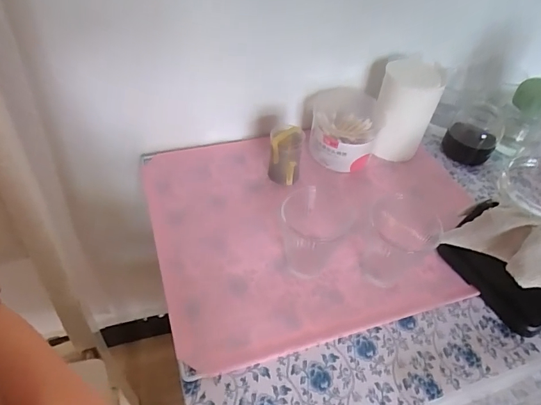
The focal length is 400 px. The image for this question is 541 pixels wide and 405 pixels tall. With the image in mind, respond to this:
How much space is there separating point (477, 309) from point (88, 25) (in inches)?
20.48

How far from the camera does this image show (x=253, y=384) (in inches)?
14.98

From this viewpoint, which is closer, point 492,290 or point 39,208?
point 39,208

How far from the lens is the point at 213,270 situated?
456 mm

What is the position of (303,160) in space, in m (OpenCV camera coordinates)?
(0.051, -0.064, 0.613)

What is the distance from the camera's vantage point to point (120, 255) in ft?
2.491

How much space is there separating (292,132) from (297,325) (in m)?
0.250

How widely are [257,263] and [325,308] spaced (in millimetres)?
93

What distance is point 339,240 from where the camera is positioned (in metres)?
0.502

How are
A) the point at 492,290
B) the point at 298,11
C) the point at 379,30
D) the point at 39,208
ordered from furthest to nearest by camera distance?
1. the point at 379,30
2. the point at 492,290
3. the point at 39,208
4. the point at 298,11

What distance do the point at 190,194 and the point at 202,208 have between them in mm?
29

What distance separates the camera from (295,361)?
399 millimetres

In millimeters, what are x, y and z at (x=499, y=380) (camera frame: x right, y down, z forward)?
(222, 173, 392)

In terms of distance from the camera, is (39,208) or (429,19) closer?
(39,208)

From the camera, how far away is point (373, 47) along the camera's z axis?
54.8 cm

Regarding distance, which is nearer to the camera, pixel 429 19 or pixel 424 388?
pixel 424 388

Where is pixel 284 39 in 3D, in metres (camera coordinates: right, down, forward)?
(0.015, -0.179, 0.440)

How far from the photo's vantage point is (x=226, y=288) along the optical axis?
0.443 metres

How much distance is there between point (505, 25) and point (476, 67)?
0.073 meters

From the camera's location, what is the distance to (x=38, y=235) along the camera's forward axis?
1.411 feet

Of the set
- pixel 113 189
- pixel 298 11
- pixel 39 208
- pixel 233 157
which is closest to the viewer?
pixel 298 11

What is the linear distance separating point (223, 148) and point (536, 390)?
1.553ft

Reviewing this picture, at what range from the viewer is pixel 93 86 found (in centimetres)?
48.2
